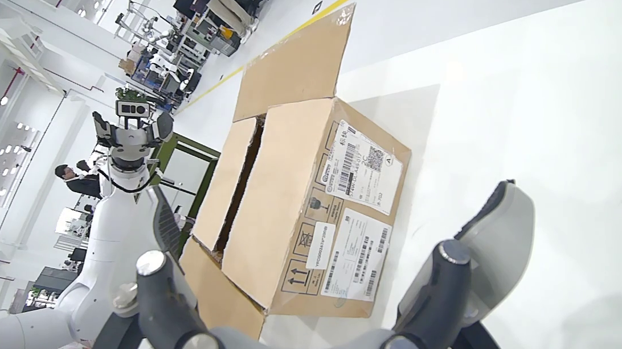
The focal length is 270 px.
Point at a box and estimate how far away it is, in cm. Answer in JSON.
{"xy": [299, 208], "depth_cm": 27.7}
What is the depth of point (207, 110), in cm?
422.5
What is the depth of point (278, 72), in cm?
41.1
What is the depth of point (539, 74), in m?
0.280
